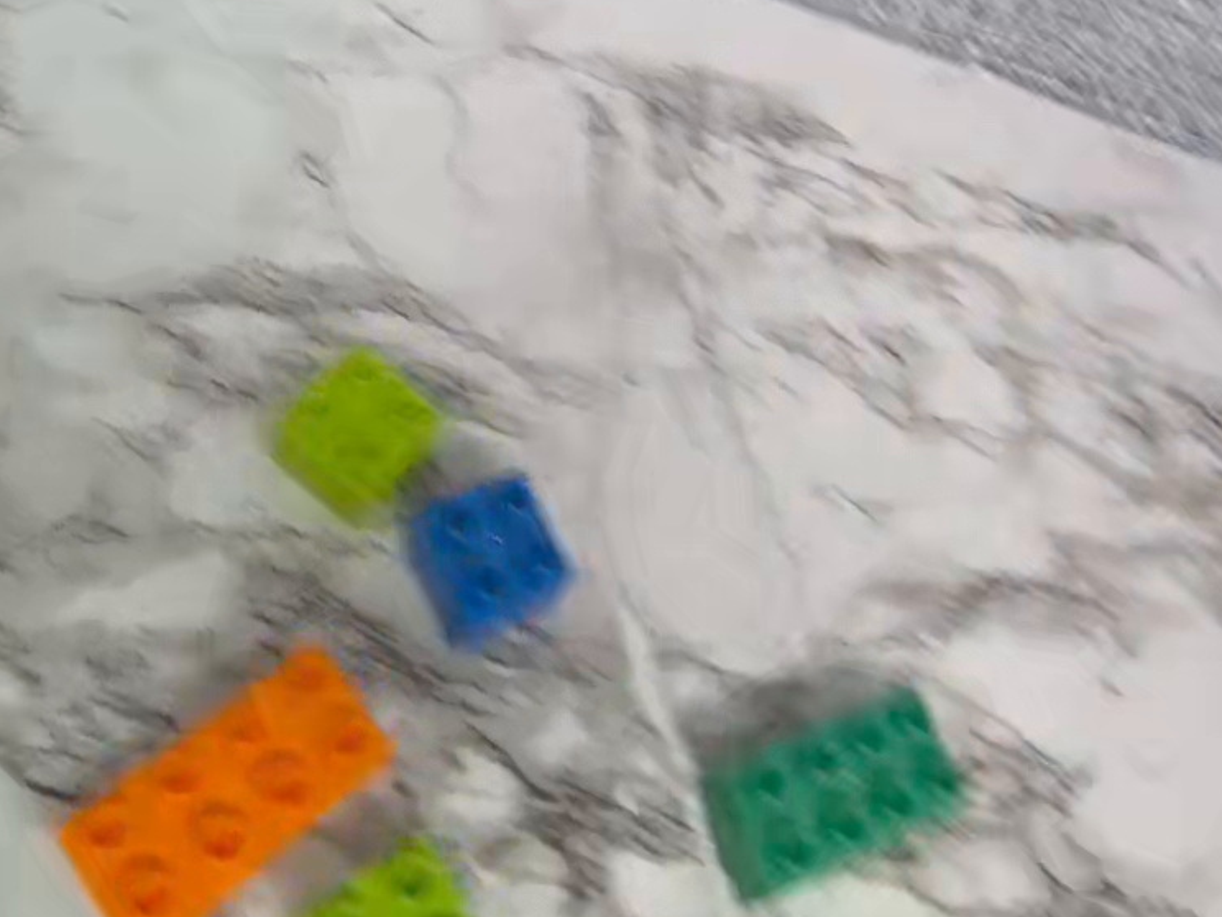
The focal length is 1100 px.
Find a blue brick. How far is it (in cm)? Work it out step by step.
Position in the image: (486, 551)
Endpoints: (455, 494), (520, 624)
Apparent size = sqrt((520 - 455)^2 + (624 - 494)^2) = 145 px
Actual size ≈ 3.4 cm
Distance = focal length * actual size / apparent size = 1100 * 3.4 / 145 = 25.8 cm
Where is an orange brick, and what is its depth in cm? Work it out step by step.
Position in the image: (234, 791)
Endpoints: (182, 738), (271, 858)
Apparent size = sqrt((271 - 182)^2 + (858 - 738)^2) = 149 px
Actual size ≈ 3.1 cm
Distance = focal length * actual size / apparent size = 1100 * 3.1 / 149 = 22.9 cm
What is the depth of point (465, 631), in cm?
27.3
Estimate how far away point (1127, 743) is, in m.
0.332
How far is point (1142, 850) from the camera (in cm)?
31.6
